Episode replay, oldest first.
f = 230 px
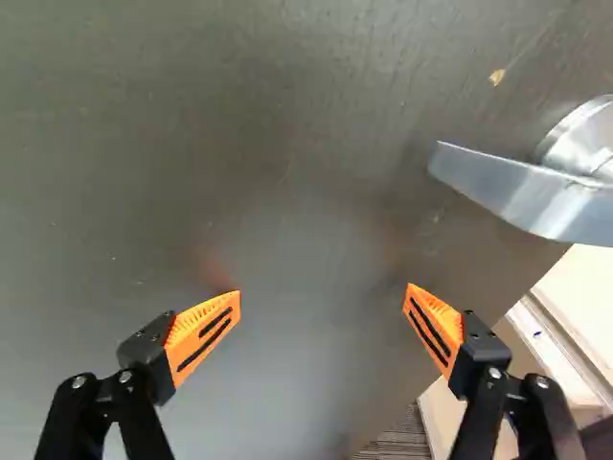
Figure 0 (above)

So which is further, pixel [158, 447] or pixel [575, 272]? Pixel [575, 272]
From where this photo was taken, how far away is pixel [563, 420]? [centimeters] Roughly 8.1 cm
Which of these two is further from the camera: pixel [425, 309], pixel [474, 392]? Pixel [425, 309]
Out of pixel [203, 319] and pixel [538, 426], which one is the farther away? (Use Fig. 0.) Pixel [203, 319]
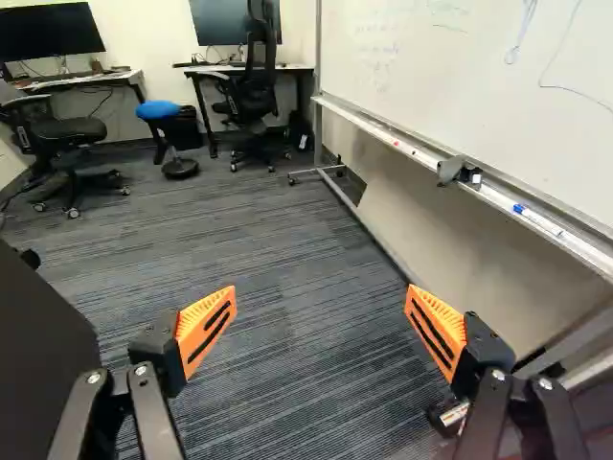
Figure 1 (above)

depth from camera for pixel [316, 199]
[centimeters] Roughly 190.6 cm
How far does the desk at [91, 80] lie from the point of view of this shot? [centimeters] Roughly 182.1 cm
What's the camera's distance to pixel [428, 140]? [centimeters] Roughly 83.4 cm
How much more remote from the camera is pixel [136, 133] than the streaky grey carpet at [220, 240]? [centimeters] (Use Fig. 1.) Roughly 114.1 cm
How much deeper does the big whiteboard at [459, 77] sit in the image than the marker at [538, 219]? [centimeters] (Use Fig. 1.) Roughly 13.0 cm
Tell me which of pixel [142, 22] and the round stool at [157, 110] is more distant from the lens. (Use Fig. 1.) Pixel [142, 22]
